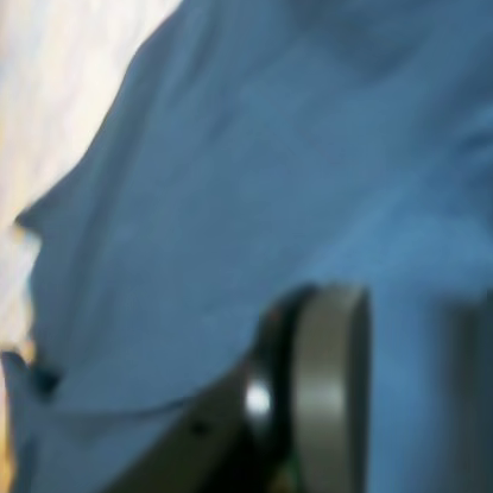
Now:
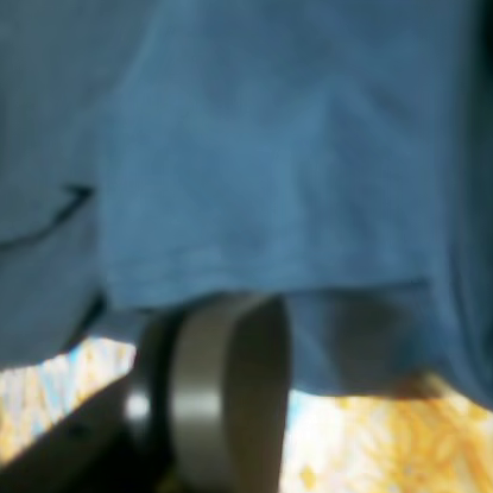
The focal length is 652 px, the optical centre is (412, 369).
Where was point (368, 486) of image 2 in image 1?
out of view
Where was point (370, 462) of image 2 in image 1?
out of view
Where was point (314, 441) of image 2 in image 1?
out of view
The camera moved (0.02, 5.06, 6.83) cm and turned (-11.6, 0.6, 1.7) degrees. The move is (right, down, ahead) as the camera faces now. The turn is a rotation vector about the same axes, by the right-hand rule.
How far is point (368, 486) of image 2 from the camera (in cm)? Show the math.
Match in image 1: out of view, so can't triangulate
Estimated depth ~ 18.7 cm
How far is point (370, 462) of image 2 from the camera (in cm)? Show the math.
Match in image 1: out of view, so can't triangulate
Estimated depth ~ 18.6 cm
